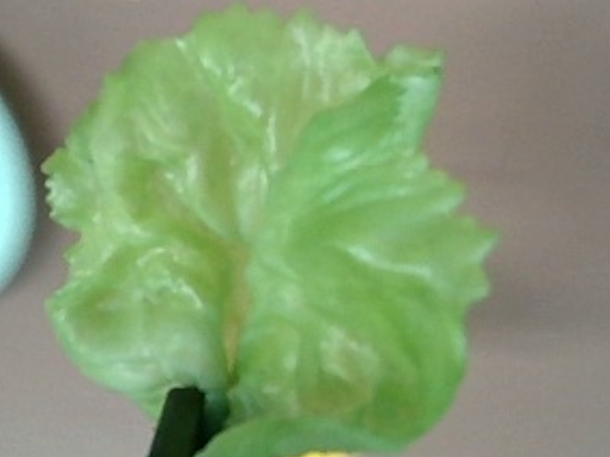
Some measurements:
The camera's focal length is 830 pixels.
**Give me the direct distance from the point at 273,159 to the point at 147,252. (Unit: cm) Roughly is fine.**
3 cm.

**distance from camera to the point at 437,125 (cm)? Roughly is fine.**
40 cm.

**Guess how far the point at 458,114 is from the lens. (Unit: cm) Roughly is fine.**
40 cm.

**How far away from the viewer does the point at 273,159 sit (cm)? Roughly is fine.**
17 cm.

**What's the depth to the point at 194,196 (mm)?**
175 mm.

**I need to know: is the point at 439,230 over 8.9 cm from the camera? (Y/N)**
Y.

